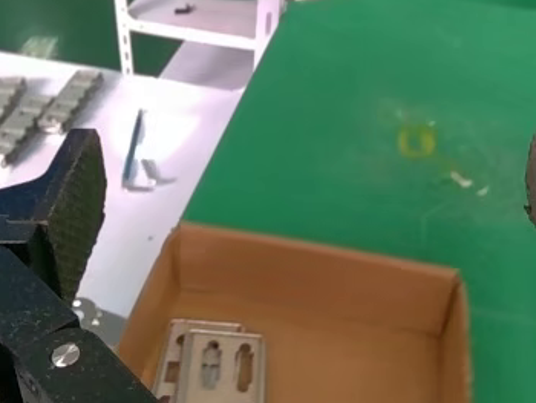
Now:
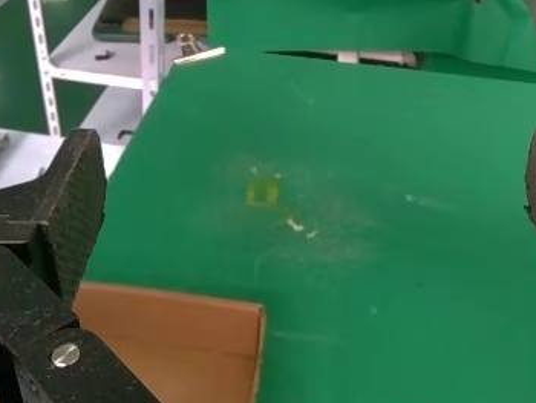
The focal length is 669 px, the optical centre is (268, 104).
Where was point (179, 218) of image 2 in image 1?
[321, 165]
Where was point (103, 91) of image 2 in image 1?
[180, 46]
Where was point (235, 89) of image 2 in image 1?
[366, 27]
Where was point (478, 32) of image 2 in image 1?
out of view
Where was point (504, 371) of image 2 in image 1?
out of view
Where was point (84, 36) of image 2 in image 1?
out of view
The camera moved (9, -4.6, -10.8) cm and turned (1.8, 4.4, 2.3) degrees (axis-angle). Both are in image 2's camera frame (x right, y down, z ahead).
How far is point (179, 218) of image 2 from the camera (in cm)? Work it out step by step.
Match in image 1: (321, 165)
Lens distortion: small
With the camera's turn undone = (321, 165) rotated by (-1.8, -4.4, -2.3) degrees = (272, 185)
Parallax in x = 272 − 179 = 93 px
Pixels from centre = 272 − 268 = 4 px
Depth = (focal length × move right − pixels from centre × move ahead) ÷ parallax = (669 × 9 − 4 × (-10.8)) ÷ 93 = (6021 − (-43.2)) ÷ 93 = 6064.2 ÷ 93 = 65.2 cm
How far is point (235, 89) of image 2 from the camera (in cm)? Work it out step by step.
Match in image 1: (366, 27)
Lens distortion: small
With the camera's turn undone = (366, 27) rotated by (-1.8, -4.4, -2.3) degrees = (311, 46)
Parallax in x = 311 − 235 = 76 px
Pixels from centre = 311 − 268 = 43 px
Depth = (focal length × move right − pixels from centre × move ahead) ÷ parallax = (669 × 9 − 43 × (-10.8)) ÷ 76 = (6021 − (-464.4)) ÷ 76 = 6485.4 ÷ 76 = 85.3 cm
